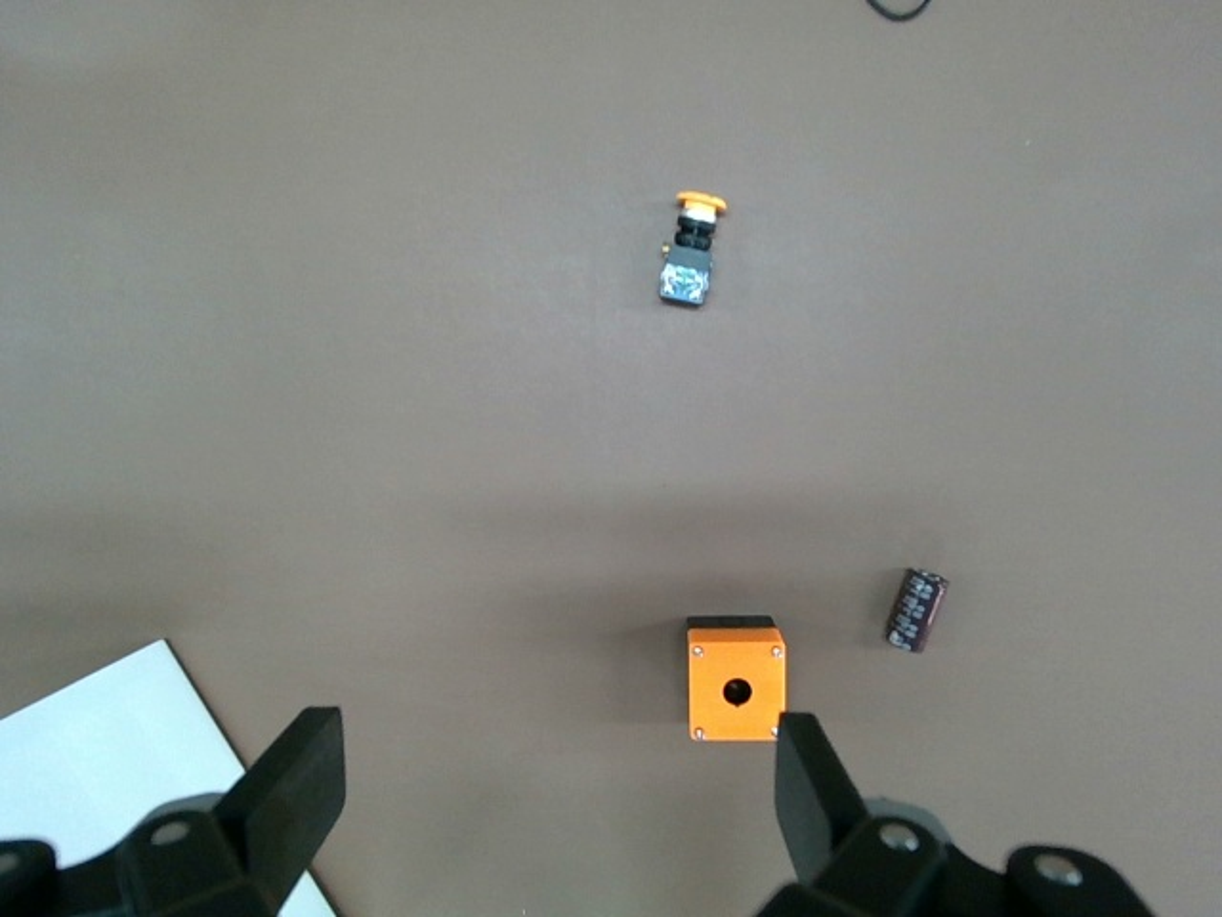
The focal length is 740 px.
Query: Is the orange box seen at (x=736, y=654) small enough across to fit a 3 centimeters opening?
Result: no
